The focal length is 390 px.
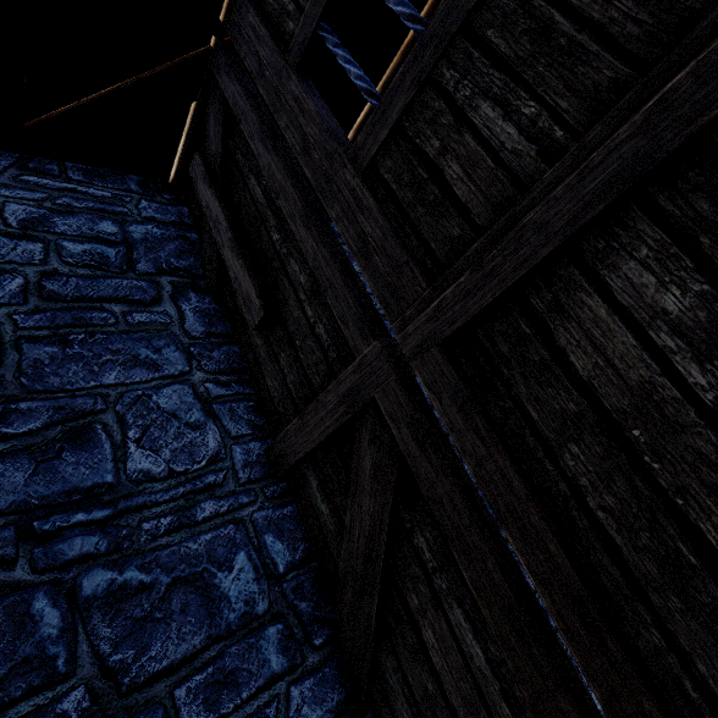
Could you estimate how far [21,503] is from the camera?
184 centimetres

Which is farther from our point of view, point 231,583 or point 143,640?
point 231,583

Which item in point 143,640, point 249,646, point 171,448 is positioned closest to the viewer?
point 143,640

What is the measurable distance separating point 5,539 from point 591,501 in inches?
95.9

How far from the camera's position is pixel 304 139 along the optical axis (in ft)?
7.20

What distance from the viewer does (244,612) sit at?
2131 mm

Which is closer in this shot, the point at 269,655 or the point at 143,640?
the point at 143,640

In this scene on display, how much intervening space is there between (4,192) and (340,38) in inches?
112

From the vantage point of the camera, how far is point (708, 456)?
1.13 meters

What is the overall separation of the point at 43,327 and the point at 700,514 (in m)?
3.18

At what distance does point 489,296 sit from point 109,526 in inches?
84.3

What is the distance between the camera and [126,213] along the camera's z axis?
3193 millimetres

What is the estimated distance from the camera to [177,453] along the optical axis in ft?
7.80

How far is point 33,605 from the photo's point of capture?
1.68 metres

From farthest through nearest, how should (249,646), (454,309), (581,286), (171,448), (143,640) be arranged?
1. (171,448)
2. (249,646)
3. (143,640)
4. (454,309)
5. (581,286)

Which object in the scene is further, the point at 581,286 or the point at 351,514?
the point at 351,514

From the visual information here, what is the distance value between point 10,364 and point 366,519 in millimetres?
2135

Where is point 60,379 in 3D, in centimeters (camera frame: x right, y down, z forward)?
(-173, 11, 222)

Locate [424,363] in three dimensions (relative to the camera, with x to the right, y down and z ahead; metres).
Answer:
(0.28, 0.01, 1.69)

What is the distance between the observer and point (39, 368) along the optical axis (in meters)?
2.19

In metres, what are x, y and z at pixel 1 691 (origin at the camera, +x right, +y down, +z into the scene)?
(-1.39, 1.29, 1.51)

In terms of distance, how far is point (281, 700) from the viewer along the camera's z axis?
202 cm

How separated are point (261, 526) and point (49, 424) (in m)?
1.32
